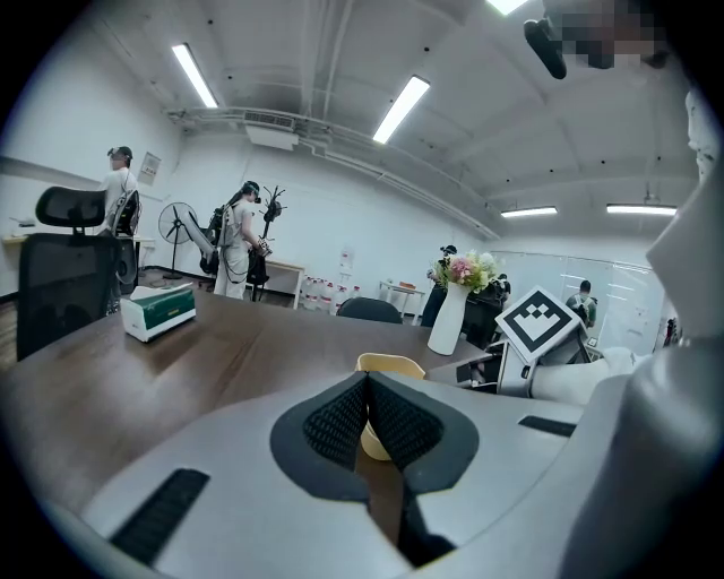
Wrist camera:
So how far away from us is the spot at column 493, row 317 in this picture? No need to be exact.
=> Approx. 1.2 m.
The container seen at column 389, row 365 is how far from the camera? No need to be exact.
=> Approx. 0.3 m.
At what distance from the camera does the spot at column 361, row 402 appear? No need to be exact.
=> Approx. 0.1 m.
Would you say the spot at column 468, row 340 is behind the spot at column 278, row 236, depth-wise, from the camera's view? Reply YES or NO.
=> NO.
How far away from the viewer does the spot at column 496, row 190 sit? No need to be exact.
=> Approx. 3.2 m.
